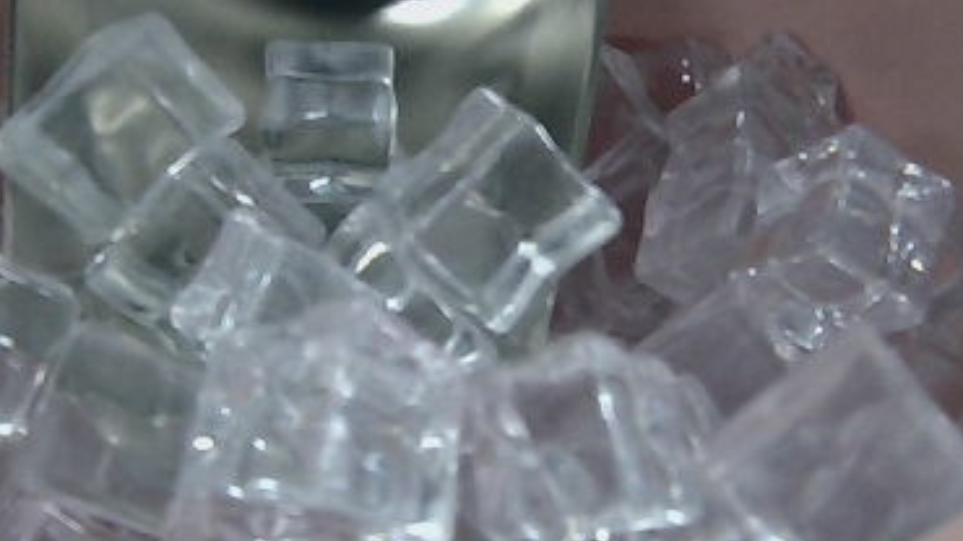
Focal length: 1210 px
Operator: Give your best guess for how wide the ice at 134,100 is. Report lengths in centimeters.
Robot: 2.2
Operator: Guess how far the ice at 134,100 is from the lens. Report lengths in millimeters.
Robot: 183
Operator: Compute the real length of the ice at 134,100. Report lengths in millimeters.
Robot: 33
